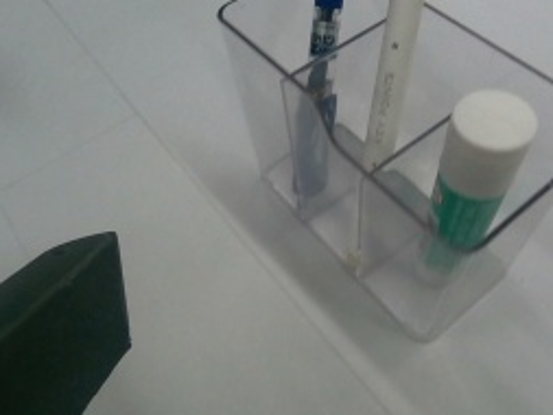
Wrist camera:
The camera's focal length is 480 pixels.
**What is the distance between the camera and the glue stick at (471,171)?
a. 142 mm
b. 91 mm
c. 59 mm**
a.

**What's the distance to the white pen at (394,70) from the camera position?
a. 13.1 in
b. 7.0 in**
b.

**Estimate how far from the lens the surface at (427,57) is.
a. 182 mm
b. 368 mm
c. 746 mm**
a.

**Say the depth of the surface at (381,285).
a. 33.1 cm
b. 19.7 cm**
b.

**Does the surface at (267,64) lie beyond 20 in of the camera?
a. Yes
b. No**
b.

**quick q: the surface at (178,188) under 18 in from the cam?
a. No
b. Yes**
b.

